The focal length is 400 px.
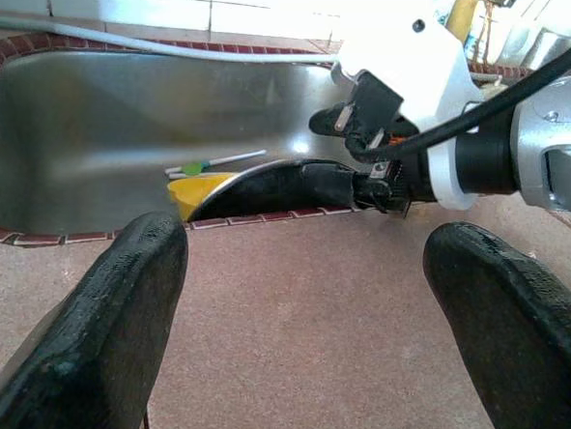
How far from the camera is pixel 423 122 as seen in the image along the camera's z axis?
17.0 centimetres

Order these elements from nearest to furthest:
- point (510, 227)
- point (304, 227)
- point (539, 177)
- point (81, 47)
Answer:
1. point (539, 177)
2. point (304, 227)
3. point (510, 227)
4. point (81, 47)

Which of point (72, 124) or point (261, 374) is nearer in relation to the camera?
point (261, 374)

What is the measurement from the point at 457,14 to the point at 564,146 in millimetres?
580

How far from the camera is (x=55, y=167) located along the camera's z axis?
411 mm

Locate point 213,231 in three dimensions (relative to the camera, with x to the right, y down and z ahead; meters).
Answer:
(-0.037, 0.009, 0.199)

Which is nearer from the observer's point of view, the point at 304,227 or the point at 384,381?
the point at 384,381

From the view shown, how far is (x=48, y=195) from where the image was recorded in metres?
0.39

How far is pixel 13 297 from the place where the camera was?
0.15 metres

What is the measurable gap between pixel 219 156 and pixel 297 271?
0.37m

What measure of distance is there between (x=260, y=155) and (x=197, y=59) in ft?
0.51

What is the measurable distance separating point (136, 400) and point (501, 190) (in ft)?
0.58

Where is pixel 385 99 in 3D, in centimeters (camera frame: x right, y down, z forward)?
(4.4, -5.0, 16.8)

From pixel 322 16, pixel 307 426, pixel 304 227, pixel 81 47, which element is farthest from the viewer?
pixel 322 16

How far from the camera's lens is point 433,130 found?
0.15 metres

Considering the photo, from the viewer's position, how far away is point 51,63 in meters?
0.39

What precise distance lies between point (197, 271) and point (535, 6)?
0.79m

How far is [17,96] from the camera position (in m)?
0.36

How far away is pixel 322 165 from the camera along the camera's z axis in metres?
0.24

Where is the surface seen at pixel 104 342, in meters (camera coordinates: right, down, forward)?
(-0.028, 0.020, 0.059)

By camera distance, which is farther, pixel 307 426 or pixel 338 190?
pixel 338 190

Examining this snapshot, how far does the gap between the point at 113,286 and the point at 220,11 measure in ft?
1.76

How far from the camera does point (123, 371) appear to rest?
0.07 meters
